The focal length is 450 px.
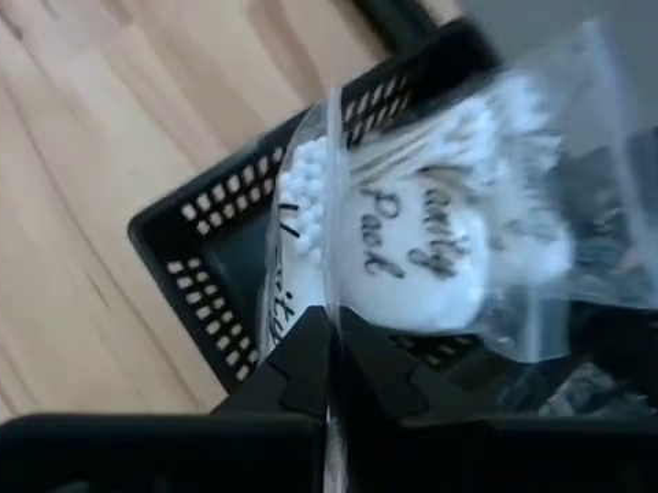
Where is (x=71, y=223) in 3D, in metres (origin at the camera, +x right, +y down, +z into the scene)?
(-0.122, -0.011, 0.201)

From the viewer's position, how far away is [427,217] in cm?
16.6

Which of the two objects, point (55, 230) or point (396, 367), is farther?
point (55, 230)

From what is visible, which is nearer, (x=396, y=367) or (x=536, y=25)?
(x=396, y=367)

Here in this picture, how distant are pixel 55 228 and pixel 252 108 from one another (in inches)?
4.36

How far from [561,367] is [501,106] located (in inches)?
4.93

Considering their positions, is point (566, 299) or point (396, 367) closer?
point (396, 367)

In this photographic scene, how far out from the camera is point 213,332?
166 millimetres

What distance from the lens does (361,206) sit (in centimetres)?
17.7

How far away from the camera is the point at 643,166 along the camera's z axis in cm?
16.1

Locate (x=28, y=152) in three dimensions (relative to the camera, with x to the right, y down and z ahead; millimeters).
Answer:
(-144, -45, 200)

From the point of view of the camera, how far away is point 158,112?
21.1 cm

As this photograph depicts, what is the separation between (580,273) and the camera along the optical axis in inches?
6.49

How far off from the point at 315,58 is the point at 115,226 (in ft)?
0.423

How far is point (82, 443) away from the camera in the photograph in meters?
0.034

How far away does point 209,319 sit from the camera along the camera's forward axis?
0.170 meters

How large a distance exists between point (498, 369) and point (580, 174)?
0.250 ft

